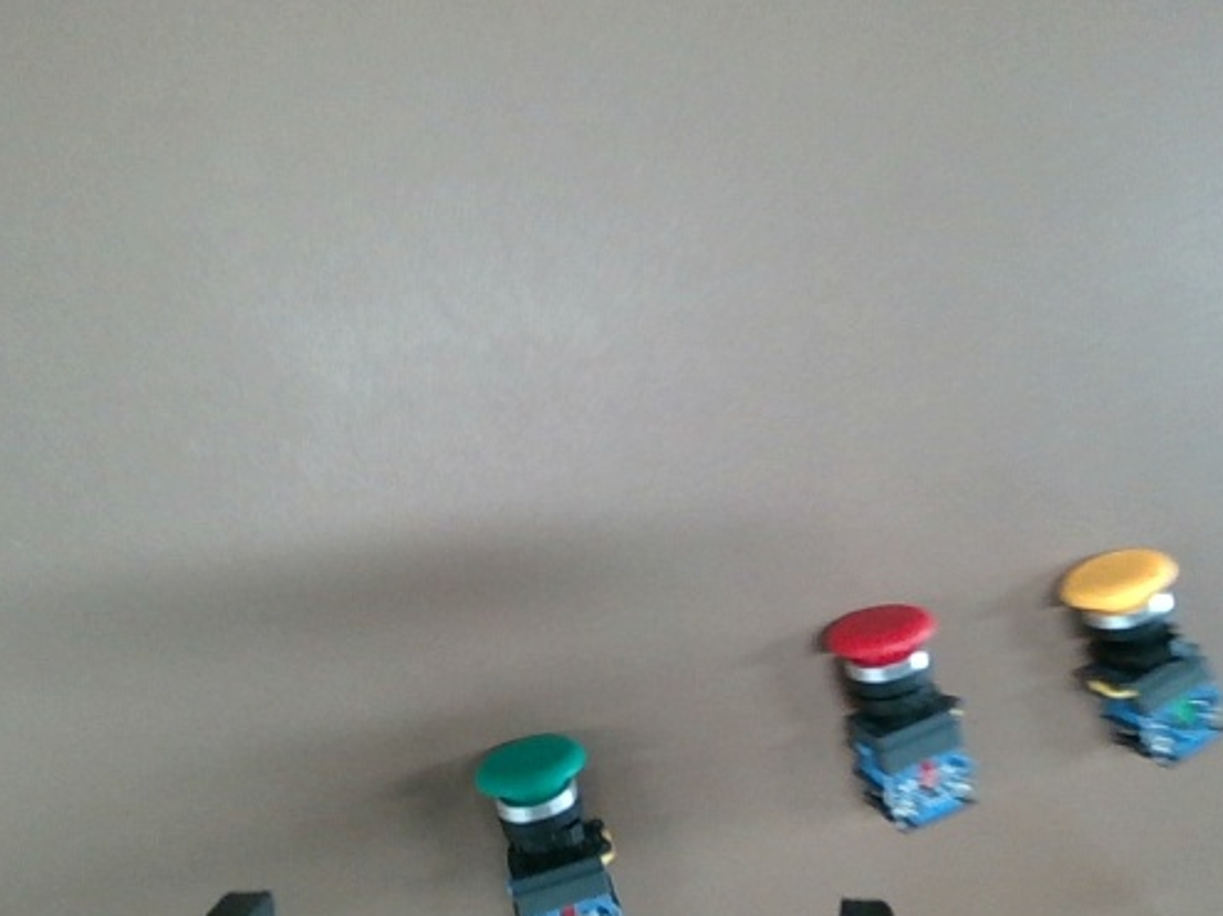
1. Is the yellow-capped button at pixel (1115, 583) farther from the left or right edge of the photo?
Left
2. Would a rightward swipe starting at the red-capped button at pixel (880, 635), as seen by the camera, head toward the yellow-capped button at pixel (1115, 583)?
Yes
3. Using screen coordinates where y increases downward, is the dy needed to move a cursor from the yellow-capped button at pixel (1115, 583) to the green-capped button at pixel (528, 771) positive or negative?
Positive
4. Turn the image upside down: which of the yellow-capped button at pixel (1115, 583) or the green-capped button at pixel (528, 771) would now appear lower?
The yellow-capped button
